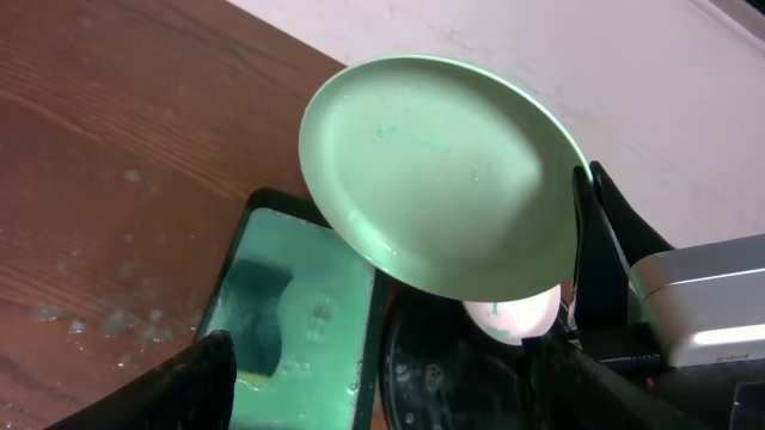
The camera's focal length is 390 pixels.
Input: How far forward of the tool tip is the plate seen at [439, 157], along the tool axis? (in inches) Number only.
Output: 6.1
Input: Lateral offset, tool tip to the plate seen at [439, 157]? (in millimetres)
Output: 33 to the right
